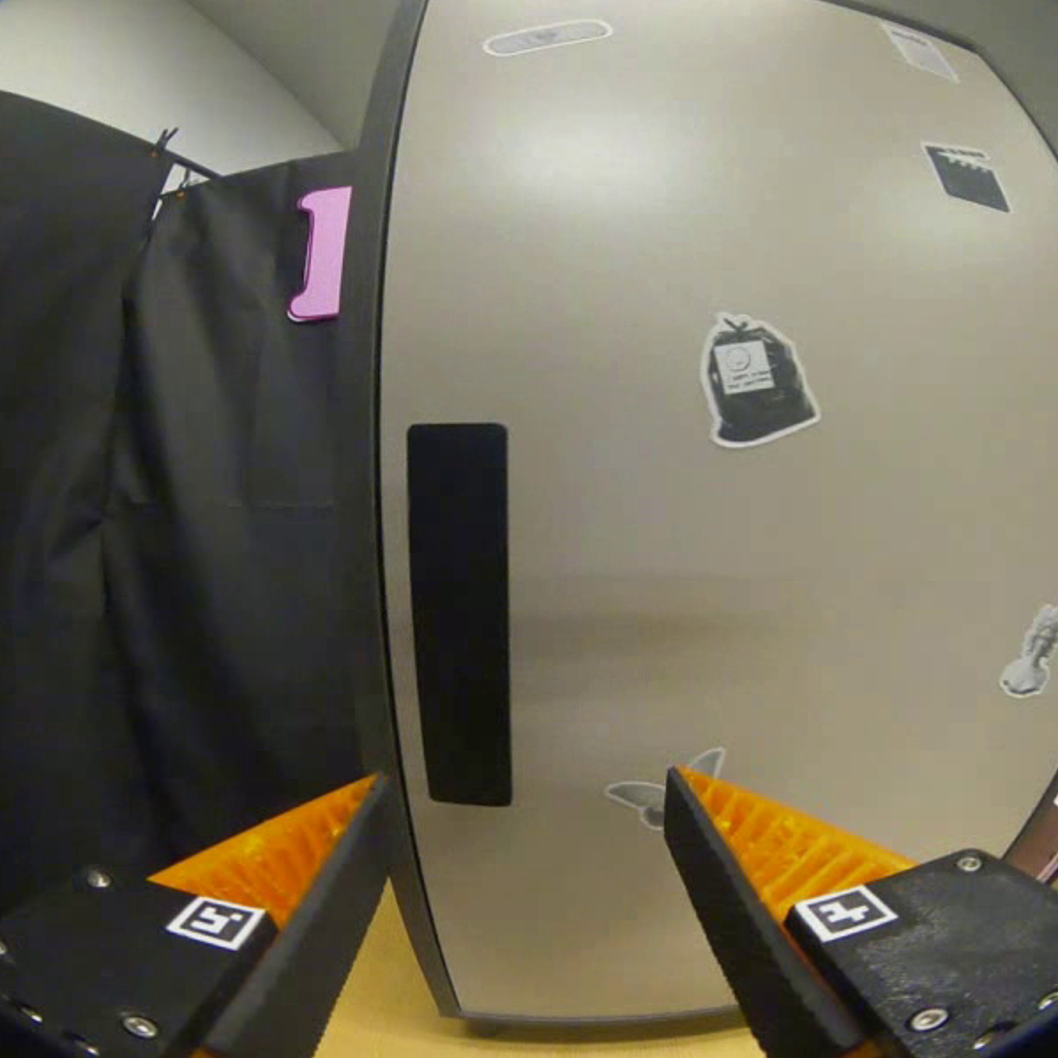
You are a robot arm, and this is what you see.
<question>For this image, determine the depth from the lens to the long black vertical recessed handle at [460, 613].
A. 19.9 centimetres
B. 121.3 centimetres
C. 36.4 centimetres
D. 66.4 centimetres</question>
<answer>A.</answer>
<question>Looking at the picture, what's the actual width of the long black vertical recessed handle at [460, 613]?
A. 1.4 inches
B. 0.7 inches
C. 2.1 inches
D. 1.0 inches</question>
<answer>A.</answer>
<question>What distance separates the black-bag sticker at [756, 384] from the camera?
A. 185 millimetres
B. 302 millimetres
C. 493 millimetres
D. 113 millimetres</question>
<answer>A.</answer>
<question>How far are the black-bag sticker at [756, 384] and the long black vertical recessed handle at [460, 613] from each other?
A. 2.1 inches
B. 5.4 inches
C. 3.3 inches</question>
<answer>B.</answer>
